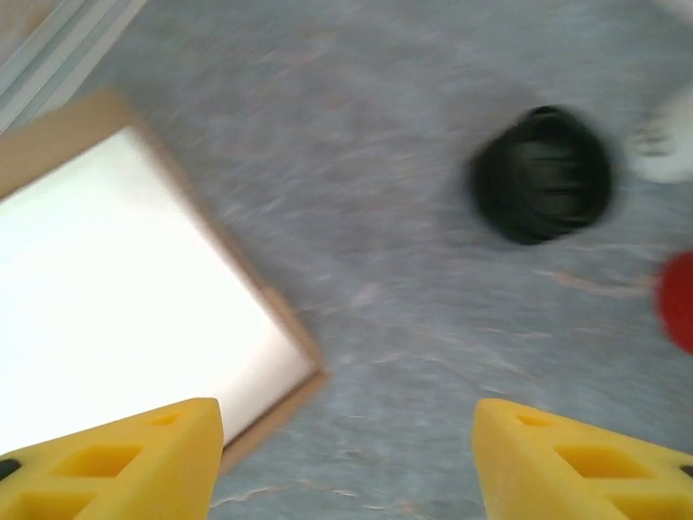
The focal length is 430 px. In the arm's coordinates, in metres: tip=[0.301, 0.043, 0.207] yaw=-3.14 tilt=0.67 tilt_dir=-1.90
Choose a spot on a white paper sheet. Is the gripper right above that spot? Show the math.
White paper sheet: pixel (128, 314)
Where the gripper would land: (278, 367)
Offset right in the image ≈ -0.092 m
Offset up in the image ≈ 0.033 m
Image right, in the arm's axes = (cos(yaw), sin(yaw)) = (cos(-3.14), sin(-3.14)) = (-1.000, -0.002)
Image up, in the arm's axes = (-sin(yaw), cos(yaw)) = (0.002, -1.000)
Move = offset right * image right + offset up * image up = -0.092 * (-1.000, -0.002) + 0.033 * (0.002, -1.000) = (0.092, -0.033) m
Target = tip + move = (0.301, 0.043) + (0.092, -0.033) = (0.393, 0.010) m
Distance to move = sqrt(0.092^2 + (-0.033)^2) = 0.098 m
Lined up (within 0.02 m)? 0.098 >= 0.02, so no
